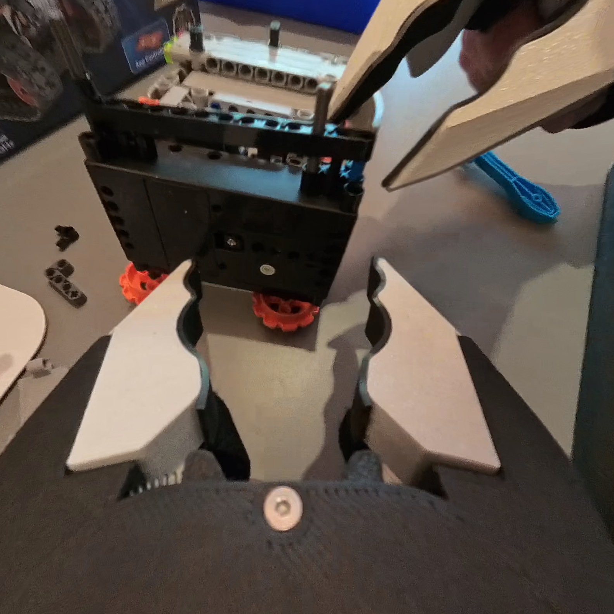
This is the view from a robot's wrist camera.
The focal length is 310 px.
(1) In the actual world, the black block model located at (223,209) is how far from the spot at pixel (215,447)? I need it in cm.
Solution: Approximately 11.6 cm.
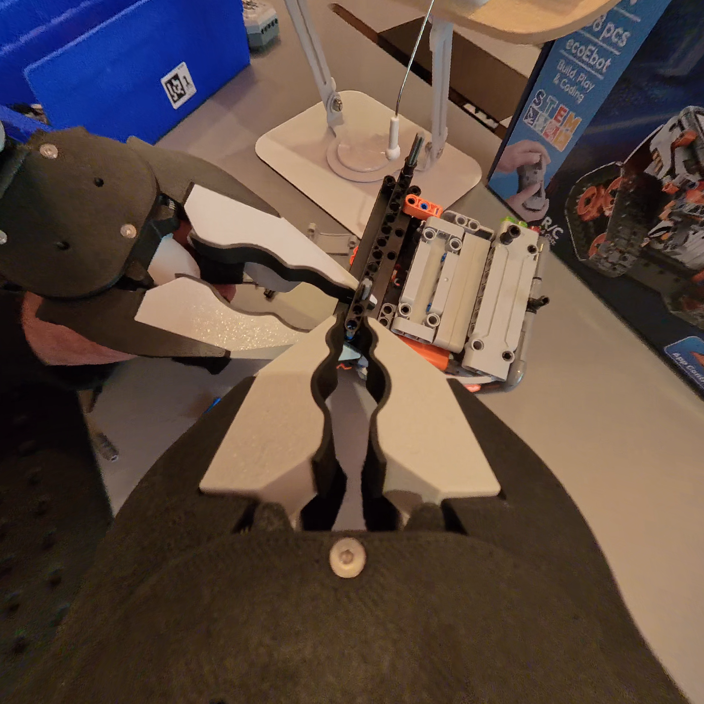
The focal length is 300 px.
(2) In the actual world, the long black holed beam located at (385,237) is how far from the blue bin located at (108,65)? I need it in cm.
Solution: Approximately 34.3 cm.
